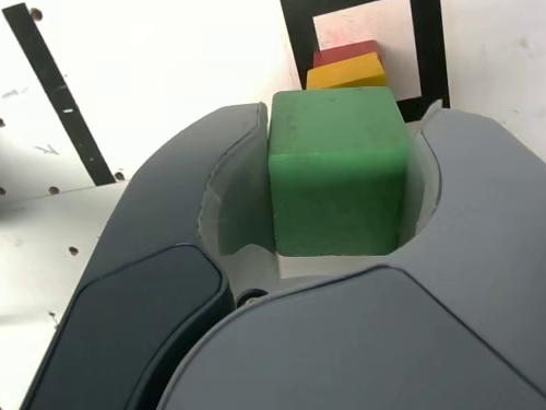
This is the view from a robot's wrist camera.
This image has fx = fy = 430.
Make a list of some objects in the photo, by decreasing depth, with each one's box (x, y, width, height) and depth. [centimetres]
- red block: [313, 40, 67, 28]; 27.7 cm
- yellow block: [307, 52, 80, 38]; 22.0 cm

